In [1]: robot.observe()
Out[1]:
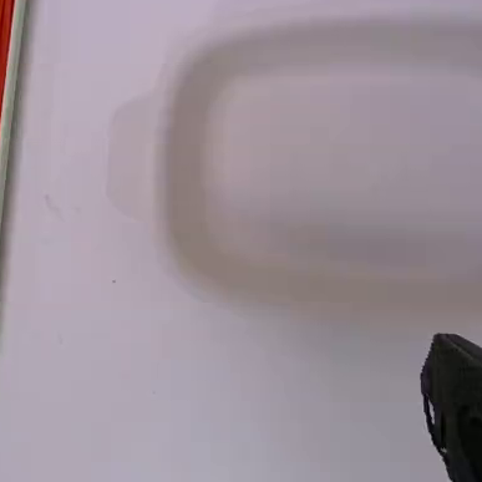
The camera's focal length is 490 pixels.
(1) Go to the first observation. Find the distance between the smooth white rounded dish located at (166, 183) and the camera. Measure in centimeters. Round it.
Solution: Maybe 25 cm.
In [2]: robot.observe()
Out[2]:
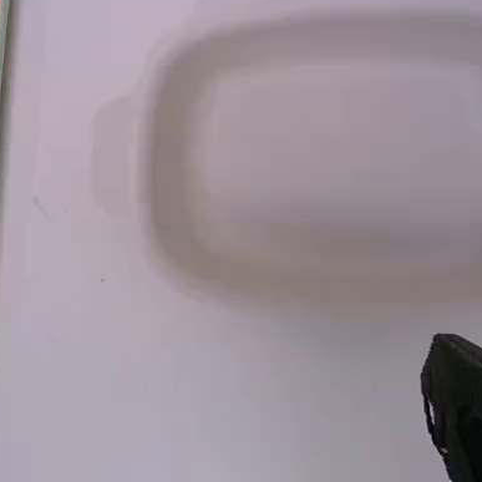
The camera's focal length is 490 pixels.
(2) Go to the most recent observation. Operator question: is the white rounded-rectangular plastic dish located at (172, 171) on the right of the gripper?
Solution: No
